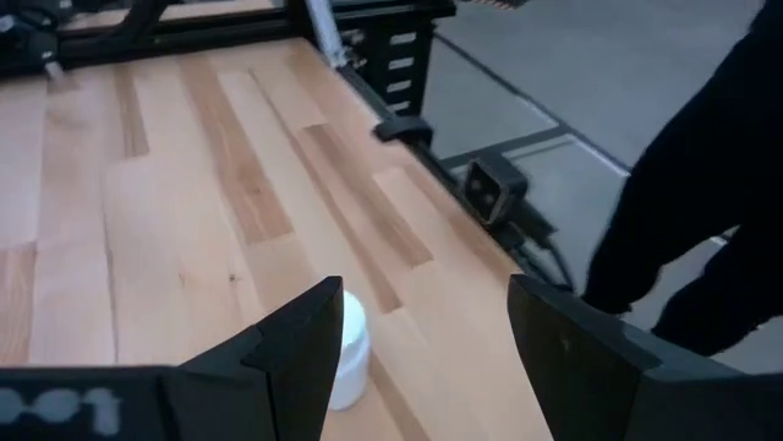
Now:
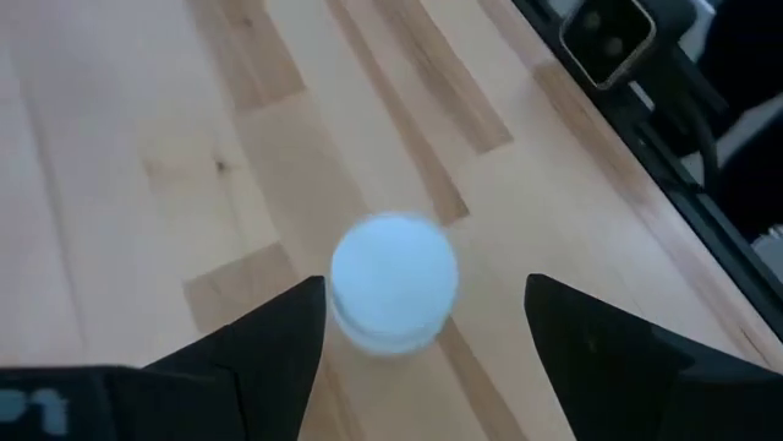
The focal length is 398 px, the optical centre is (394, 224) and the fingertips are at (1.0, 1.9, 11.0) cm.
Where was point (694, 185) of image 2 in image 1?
[559, 284]
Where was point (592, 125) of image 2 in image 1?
[488, 247]
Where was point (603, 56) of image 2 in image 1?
[485, 205]
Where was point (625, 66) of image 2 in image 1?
[497, 210]
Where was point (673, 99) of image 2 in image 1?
[534, 230]
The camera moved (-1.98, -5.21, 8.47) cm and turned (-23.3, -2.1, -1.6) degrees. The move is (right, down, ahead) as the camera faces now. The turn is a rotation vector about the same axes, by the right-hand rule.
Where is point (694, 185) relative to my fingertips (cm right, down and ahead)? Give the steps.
Same point in image 1: (559, 284)
Lens distortion: small
With the camera's turn undone = (559, 284) rotated by (23.3, 2.1, 1.6) degrees = (581, 124)
Disparity in x = 581 - 694 = -113 px
Pixels from centre = 581 - 394 = 187 px
Depth = (focal length · move right - pixels from centre · move ahead) / disparity = (398 · (-1.98) - 187 · 8.47) / (-113) = (-788.04 - 1583.89) / (-113) = -2371.93 / (-113) = 21.0 cm
Right of the camera ≈ 16.1 cm
Down from the camera ≈ -2.1 cm
Offset = (right, down, depth) - fingertips = (16.1, -2.1, 21.0) - (1.0, 1.9, 11.0) = (15.1, -4.0, 10.0) cm
Would the fingertips close on that exact spot? no
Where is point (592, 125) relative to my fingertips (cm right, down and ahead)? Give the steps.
Same point in image 1: (488, 247)
Lens distortion: small
With the camera's turn undone = (488, 247) rotated by (23.3, 2.1, 1.6) degrees = (512, 82)
Disparity in x = 512 - 592 = -80 px
Pixels from centre = 512 - 394 = 118 px
Depth = (focal length · move right - pixels from centre · move ahead) / disparity = (398 · (-1.98) - 118 · 8.47) / (-80) = (-788.04 - 999.46) / (-80) = -1787.5 / (-80) = 22.3 cm
Right of the camera ≈ 11.2 cm
Down from the camera ≈ -5.6 cm
Offset = (right, down, depth) - fingertips = (11.2, -5.6, 22.3) - (1.0, 1.9, 11.0) = (10.2, -7.5, 11.3) cm
Would the fingertips close on that exact spot? no
